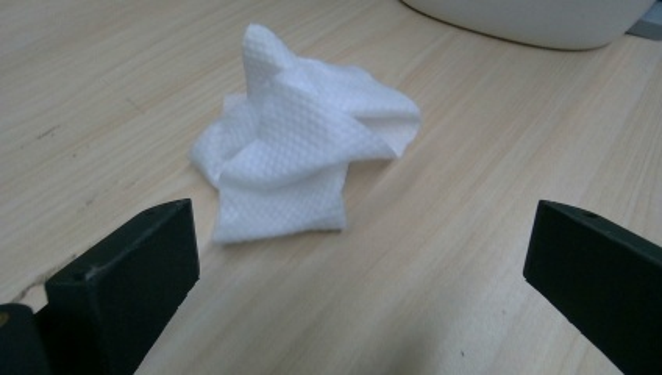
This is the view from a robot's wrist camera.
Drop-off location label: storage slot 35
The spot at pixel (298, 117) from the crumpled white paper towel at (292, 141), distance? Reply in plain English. Between the spot at pixel (298, 117) and the crumpled white paper towel at (292, 141), the distance is 1.0 cm.
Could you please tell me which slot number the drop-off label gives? The label gives slot 35.
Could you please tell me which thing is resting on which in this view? Paper towel on the wood-grain surface
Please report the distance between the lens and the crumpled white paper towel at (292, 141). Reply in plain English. The camera sees the crumpled white paper towel at (292, 141) at a depth of 14.5 cm.
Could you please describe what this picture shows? A crumpled white paper towel lies on a light wood-grain surface between two dark gripper fingers, with part of a pale rounded object behind it.
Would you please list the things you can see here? Paper towel, wood-grain surface, gripper fingers, pale rounded object
